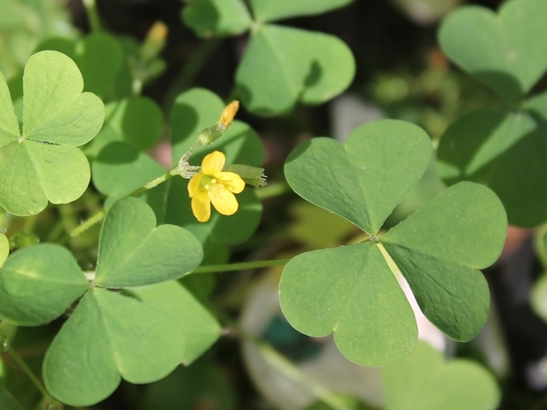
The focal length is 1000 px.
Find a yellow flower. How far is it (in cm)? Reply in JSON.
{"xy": [215, 188], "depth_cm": 8.2}
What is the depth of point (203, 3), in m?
0.10
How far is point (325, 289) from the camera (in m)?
0.09
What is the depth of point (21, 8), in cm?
11.8
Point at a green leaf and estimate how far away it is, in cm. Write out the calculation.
Location: (450, 256)
Opposite edges: (444, 333), (456, 184)
Size in the image = sqrt((456 - 444)^2 + (333 - 184)^2) = 149 px
True size: about 1.3 cm
Distance from the camera = focal length * true size / size in the image = 1000 * 1.3 / 149 = 8.7 cm
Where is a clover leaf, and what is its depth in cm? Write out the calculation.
Location: (407, 246)
Opposite edges: (367, 125), (407, 355)
Size in the image = sqrt((407 - 367)^2 + (355 - 125)^2) = 233 px
True size: about 2.0 cm
Distance from the camera = focal length * true size / size in the image = 1000 * 2.0 / 233 = 8.6 cm
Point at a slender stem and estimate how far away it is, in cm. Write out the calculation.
Location: (133, 193)
Opposite edges: (68, 235), (176, 168)
Size in the image = sqrt((176 - 68)^2 + (235 - 168)^2) = 127 px
True size: about 1.1 cm
Distance from the camera = focal length * true size / size in the image = 1000 * 1.1 / 127 = 8.7 cm
